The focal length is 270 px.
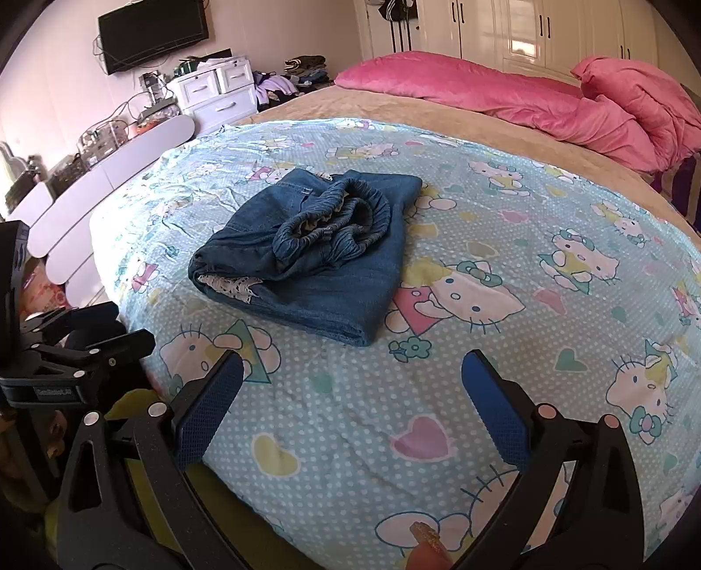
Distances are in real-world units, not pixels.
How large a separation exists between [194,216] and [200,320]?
223 mm

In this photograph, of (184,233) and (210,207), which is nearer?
(184,233)

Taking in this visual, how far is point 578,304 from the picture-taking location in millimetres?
182

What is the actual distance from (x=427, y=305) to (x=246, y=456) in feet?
0.568

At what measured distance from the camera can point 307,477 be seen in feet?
0.434

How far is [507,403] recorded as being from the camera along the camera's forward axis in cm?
6.7

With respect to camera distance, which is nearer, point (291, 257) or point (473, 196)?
point (291, 257)

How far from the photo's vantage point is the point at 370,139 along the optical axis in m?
0.490

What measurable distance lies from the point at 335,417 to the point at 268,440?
0.048 m

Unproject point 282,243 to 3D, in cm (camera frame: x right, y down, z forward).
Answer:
(-5.3, -3.2, 20.6)

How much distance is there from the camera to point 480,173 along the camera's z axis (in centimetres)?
35.5

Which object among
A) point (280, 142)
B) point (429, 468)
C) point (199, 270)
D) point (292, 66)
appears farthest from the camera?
point (292, 66)

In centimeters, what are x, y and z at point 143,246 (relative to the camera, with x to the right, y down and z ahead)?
(-32.8, -5.9, 33.4)

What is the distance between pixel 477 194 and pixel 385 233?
17.0 centimetres

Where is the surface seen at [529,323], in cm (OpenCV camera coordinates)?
(14.1, 3.1, 17.8)

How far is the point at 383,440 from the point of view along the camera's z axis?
0.139 meters

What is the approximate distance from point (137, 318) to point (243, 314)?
6.12 inches

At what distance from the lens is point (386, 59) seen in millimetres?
966

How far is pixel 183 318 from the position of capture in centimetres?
22.9

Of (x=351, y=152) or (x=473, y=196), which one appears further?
(x=351, y=152)

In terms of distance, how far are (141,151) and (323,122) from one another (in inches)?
46.40

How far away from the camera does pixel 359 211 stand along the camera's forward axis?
0.253m

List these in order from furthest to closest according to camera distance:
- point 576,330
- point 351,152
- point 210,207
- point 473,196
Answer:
1. point 351,152
2. point 210,207
3. point 473,196
4. point 576,330
